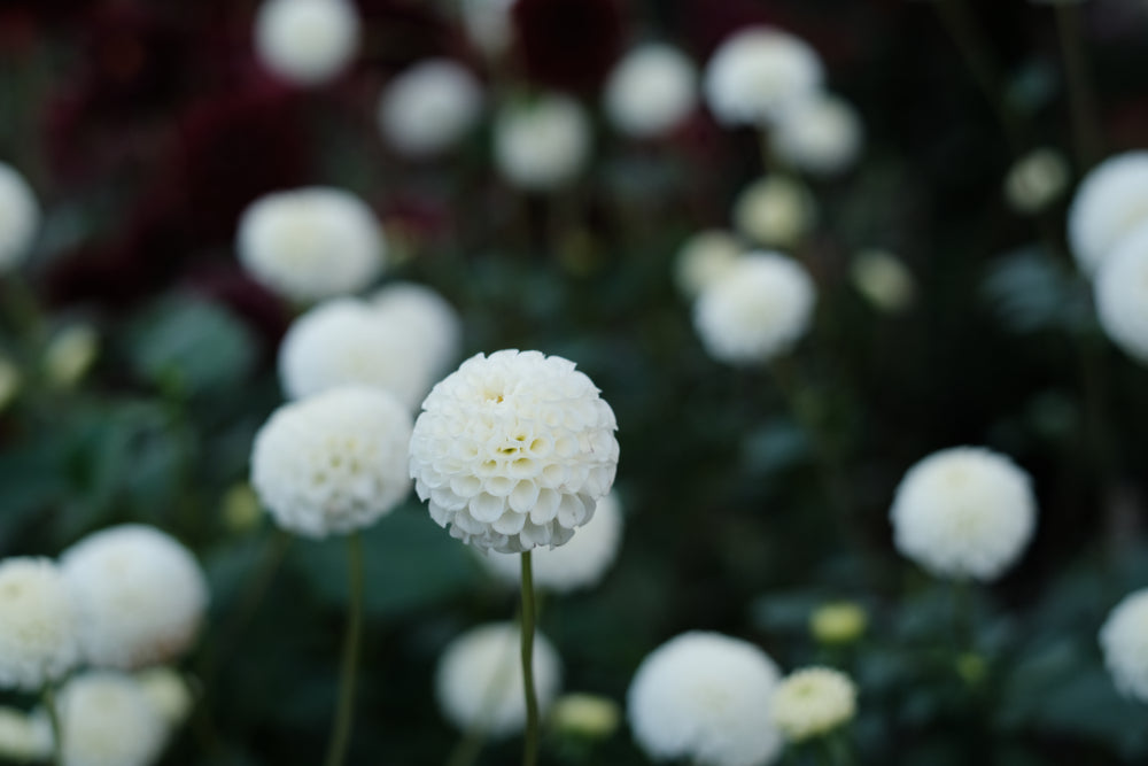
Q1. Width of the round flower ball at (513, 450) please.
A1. 5.0 cm.

